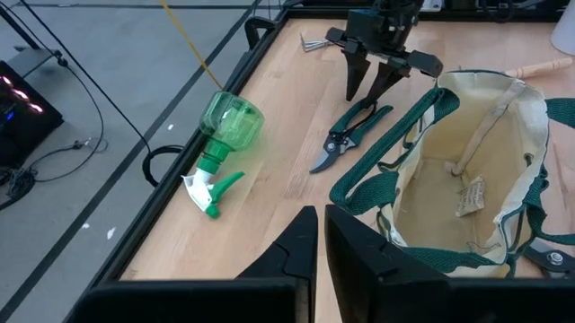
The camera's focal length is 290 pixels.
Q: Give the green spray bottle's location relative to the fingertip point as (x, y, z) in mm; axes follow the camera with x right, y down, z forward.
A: -92, -83, 307
